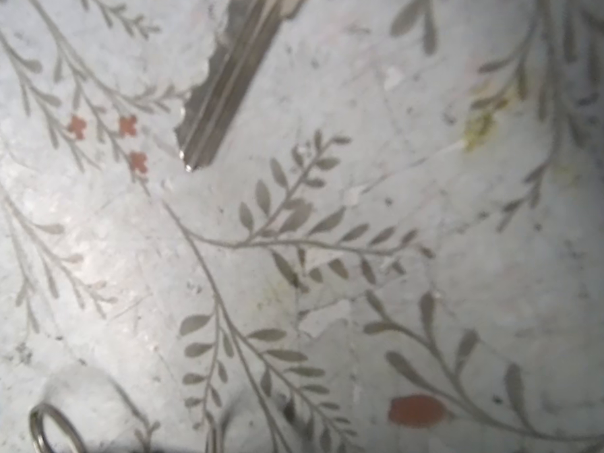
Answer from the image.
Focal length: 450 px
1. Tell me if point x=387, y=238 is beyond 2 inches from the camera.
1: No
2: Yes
2
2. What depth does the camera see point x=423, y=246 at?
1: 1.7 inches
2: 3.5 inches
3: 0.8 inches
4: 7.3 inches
2
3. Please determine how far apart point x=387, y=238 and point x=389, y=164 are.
0.5 inches.
